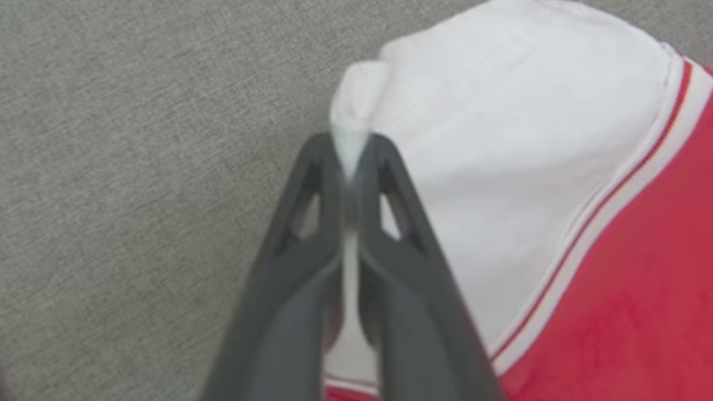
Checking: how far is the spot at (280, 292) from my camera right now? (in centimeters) 7.4
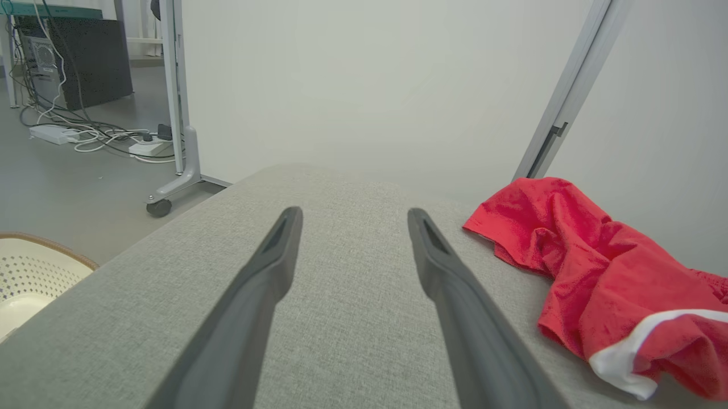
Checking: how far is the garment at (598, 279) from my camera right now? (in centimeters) 24.0
